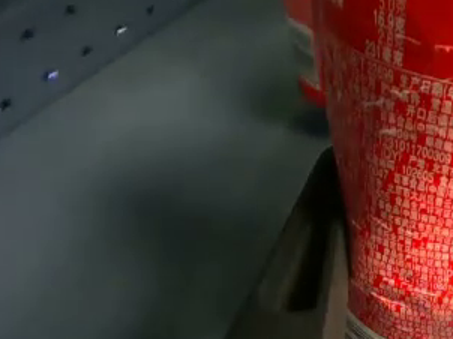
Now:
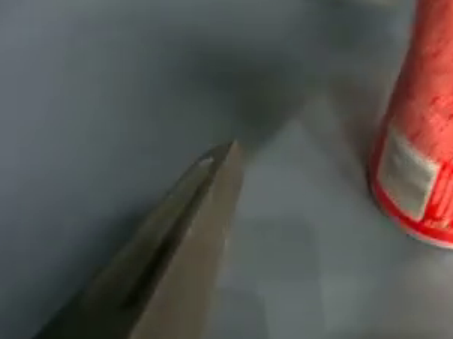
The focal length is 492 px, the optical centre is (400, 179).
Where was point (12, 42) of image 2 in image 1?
[11, 225]
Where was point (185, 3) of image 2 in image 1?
[181, 155]
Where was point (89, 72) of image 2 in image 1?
[90, 249]
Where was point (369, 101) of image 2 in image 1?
hidden
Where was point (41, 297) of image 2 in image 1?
out of view
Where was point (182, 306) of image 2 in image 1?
on the gripper
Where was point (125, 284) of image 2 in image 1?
on the gripper
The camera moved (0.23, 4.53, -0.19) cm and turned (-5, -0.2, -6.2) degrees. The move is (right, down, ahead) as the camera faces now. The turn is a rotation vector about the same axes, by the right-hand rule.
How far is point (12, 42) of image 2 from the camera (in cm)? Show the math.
Same point in image 1: (11, 225)
Lens distortion: too large to triangulate
Depth ~ 22.1 cm
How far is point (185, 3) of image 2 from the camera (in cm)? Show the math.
Same point in image 1: (181, 155)
Lens distortion: small
Corrected for the turn = (181, 155) rotated by (5, 0.2, 6.2) degrees = (187, 88)
Parallax in y = 88 - 3 = 85 px
Pixels from centre = 88 - 179 = -91 px
Depth = (focal length * move down - pixels from centre * move ahead) / parallax = (492 * 4.53 - (-91) * (-0.19)) / 85 = (2228.76 - 17.29) / 85 = 2211.47 / 85 = 26.0 cm
